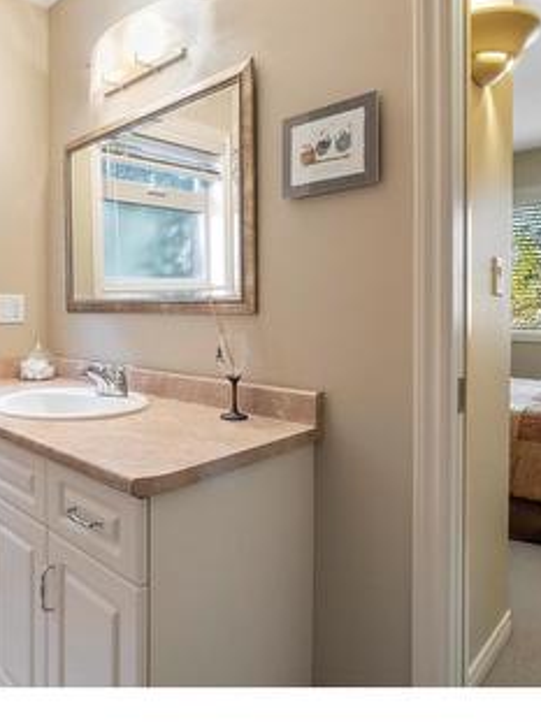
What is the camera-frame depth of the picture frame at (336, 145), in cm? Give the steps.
Edges: (376, 92), (284, 196)
Actual size across the line of sight ≈ 34.8 cm
Apparent size = √((376 - 284)² + (196 - 92)²) = 139 px
Focal length ≈ 500 px
Distance from the camera = focal length · actual size / apparent size = 500 · 34.8 / 139 = 125.2 cm
